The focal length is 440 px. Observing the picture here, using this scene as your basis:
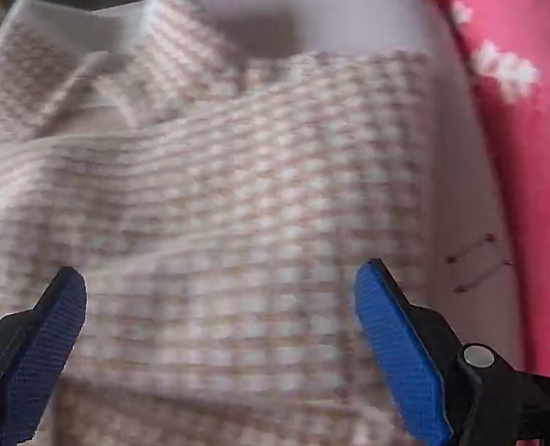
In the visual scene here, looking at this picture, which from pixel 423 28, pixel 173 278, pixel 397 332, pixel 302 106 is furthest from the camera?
pixel 423 28

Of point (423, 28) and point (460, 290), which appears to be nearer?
point (460, 290)

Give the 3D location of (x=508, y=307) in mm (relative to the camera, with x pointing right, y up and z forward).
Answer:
(114, -44, 189)

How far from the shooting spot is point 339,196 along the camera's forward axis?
19.2 cm

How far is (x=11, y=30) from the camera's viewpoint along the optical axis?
0.299m

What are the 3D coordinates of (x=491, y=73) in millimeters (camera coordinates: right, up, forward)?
(142, 89, 245)

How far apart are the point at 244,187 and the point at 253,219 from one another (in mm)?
19

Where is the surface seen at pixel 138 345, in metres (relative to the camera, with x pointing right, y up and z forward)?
(-0.055, -0.052, 0.172)

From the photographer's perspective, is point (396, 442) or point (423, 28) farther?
point (423, 28)

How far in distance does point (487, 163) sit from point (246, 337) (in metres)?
0.158

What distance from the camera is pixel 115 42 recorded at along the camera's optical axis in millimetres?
340

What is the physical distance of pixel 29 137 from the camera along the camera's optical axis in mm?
293

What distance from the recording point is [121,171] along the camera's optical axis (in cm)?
22.9

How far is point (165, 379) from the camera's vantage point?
169mm

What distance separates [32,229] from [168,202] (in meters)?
0.075

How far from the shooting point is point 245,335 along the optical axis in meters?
0.169

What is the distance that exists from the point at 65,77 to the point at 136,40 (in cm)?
6.8

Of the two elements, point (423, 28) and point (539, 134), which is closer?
point (539, 134)

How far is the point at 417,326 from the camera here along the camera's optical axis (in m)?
0.088

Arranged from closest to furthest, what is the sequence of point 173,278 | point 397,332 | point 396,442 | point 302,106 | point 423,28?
1. point 397,332
2. point 396,442
3. point 173,278
4. point 302,106
5. point 423,28

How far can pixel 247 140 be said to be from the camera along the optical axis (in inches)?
8.64

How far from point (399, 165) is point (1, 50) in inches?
12.93

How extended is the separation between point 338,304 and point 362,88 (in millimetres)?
114
